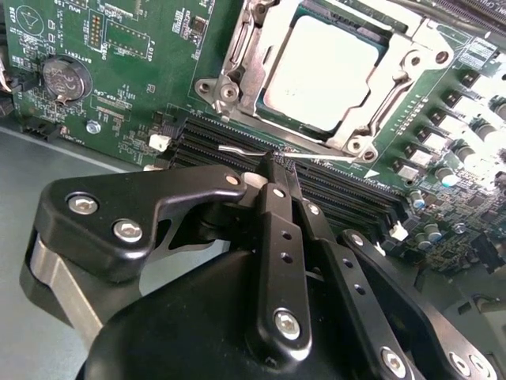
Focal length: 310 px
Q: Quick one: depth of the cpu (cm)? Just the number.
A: 13.8
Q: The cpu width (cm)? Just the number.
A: 4.3
